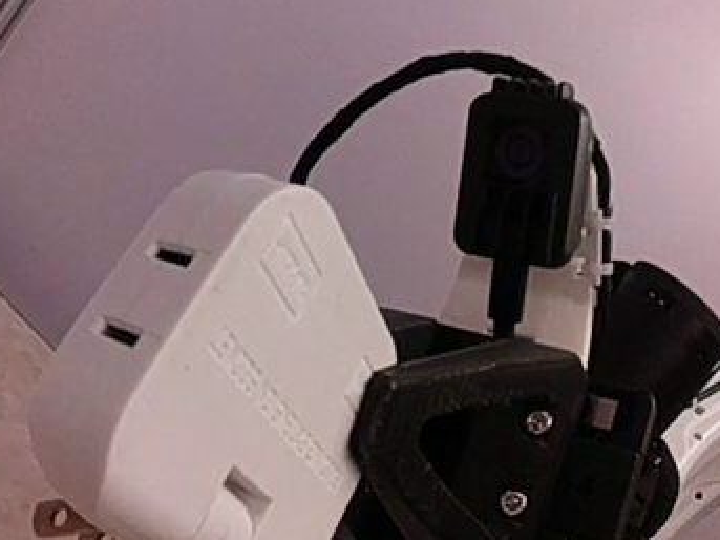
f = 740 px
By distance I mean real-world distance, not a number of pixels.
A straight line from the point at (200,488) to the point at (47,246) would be 759 millimetres long.
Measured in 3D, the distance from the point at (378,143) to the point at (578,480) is 550 millimetres.
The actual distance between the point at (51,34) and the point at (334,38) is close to 334 millimetres.
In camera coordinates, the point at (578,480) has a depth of 185 millimetres.
